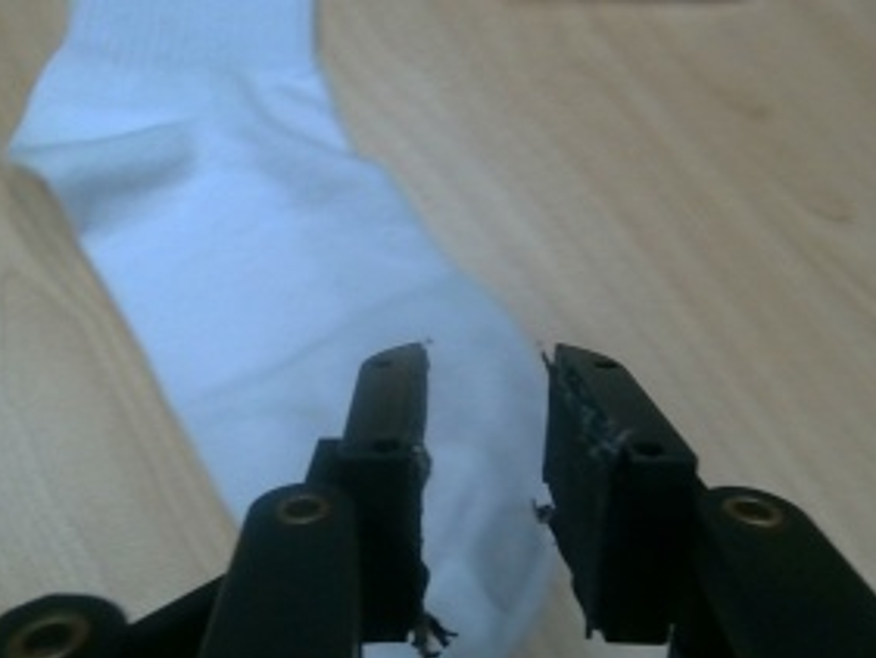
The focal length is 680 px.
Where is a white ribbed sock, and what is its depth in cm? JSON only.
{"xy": [275, 272], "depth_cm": 17.8}
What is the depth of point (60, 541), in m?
0.155
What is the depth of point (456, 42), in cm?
21.2
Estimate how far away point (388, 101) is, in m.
0.202
